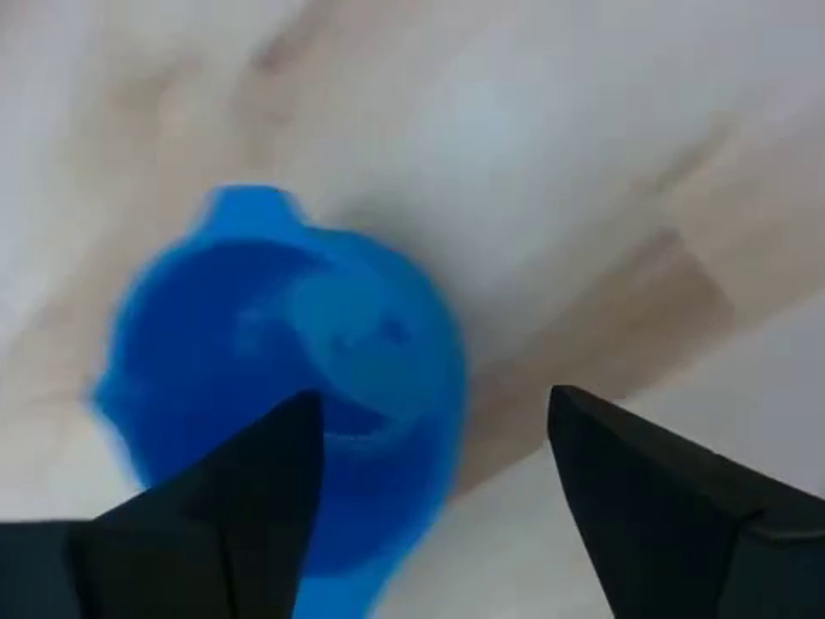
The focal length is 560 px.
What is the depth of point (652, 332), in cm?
13.6
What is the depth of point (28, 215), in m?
0.186
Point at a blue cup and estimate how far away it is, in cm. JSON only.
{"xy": [281, 308], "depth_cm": 15.6}
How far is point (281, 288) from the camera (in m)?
0.154
